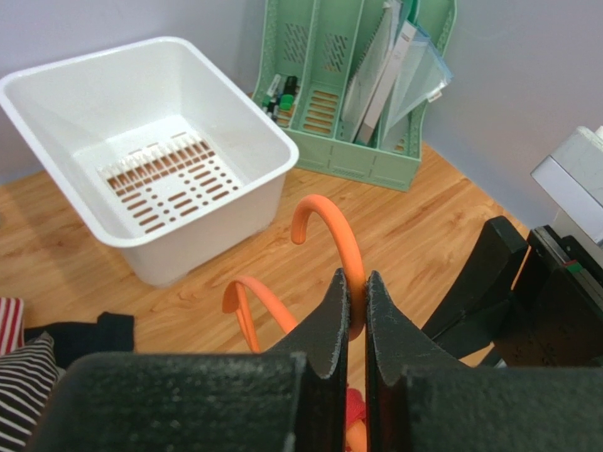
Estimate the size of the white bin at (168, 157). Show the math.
Real size: about 35.7 cm
Edge pixels: (95, 53), (234, 244)
Size in the image = sqrt((234 - 95)^2 + (244 - 53)^2) = 236 px
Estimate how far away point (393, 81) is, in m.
0.63
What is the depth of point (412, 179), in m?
0.78
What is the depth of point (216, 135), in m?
0.73
